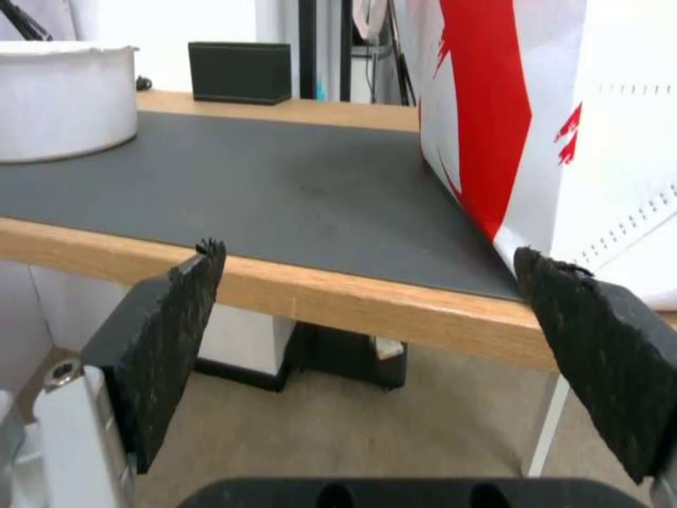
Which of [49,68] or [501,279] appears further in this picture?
[49,68]

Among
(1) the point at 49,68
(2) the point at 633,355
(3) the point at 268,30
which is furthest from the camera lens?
(3) the point at 268,30

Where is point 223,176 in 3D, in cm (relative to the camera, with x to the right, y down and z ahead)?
(-12.7, -6.5, 37.2)

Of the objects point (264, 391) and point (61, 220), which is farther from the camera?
point (264, 391)

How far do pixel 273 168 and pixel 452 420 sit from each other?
42.36 inches

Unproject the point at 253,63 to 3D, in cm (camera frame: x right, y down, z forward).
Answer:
(-18.6, -31.0, 73.5)

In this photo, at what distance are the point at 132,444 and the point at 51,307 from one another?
1.746 meters

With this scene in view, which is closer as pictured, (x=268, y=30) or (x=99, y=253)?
(x=99, y=253)

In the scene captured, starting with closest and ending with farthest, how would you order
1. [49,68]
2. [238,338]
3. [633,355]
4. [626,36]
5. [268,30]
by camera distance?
[633,355] → [626,36] → [49,68] → [268,30] → [238,338]

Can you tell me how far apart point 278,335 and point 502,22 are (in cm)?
114.3

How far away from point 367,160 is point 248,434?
0.953 m

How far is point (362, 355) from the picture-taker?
1.334 m

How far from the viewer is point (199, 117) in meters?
0.617

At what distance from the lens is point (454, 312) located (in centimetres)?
19.5

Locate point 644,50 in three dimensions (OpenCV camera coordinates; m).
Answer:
(0.142, -0.072, 0.159)

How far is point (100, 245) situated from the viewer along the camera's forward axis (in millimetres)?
254

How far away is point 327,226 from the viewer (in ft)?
0.922

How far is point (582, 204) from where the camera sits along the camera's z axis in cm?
18.0

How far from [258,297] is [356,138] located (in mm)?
336

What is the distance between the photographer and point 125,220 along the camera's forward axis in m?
0.283

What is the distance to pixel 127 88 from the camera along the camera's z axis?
46.2cm

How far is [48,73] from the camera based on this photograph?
1.194 ft

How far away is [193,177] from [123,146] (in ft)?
0.566
